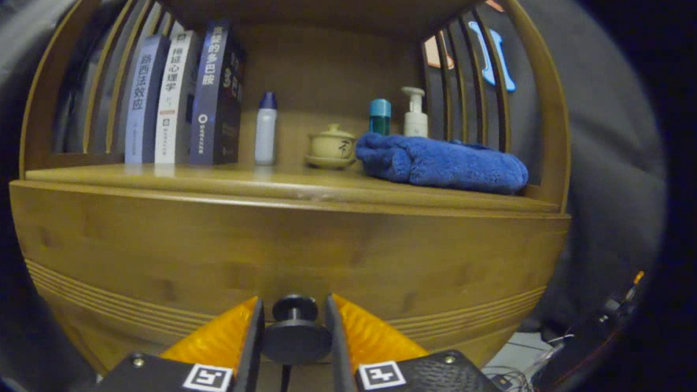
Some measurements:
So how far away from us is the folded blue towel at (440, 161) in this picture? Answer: 21.8 centimetres or so.
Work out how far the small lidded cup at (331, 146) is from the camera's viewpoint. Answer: About 38.5 centimetres.
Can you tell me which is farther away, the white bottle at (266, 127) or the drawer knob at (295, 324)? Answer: That's the white bottle.
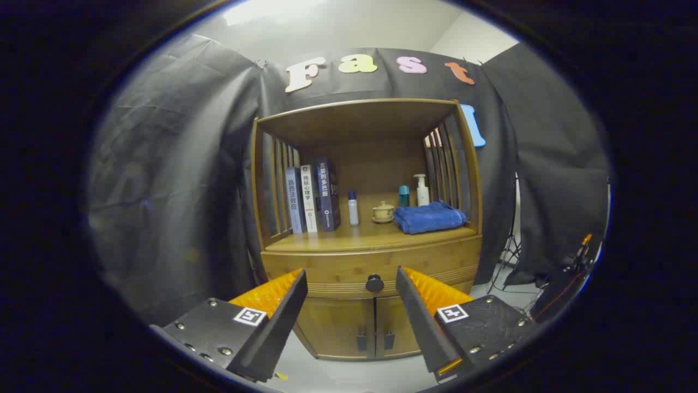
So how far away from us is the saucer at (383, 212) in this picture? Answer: 60.7 centimetres or so.
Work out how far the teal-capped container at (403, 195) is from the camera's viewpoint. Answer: About 61.0 centimetres.
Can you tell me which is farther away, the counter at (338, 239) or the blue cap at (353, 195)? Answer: That's the blue cap.
